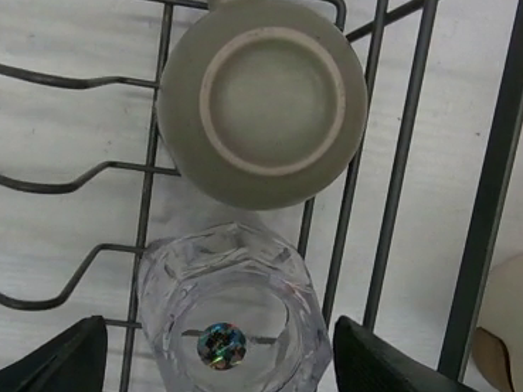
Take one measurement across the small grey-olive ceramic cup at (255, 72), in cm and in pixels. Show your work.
Physical size: about 5.4 cm
Edge pixels: (175, 47), (366, 107)
Size in pixels = sqrt((366 - 175)^2 + (107 - 47)^2) = 200 px
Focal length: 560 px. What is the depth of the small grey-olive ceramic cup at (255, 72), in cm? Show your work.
Distance from the camera = focal length * physical size / size in pixels = 560 * 5.4 / 200 = 15.1 cm
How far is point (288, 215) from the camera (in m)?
0.23
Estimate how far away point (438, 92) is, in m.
0.22
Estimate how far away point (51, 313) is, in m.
0.23
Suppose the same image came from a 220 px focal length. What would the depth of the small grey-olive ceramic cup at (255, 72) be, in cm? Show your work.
Distance from the camera = focal length * physical size / size in pixels = 220 * 5.4 / 200 = 5.9 cm
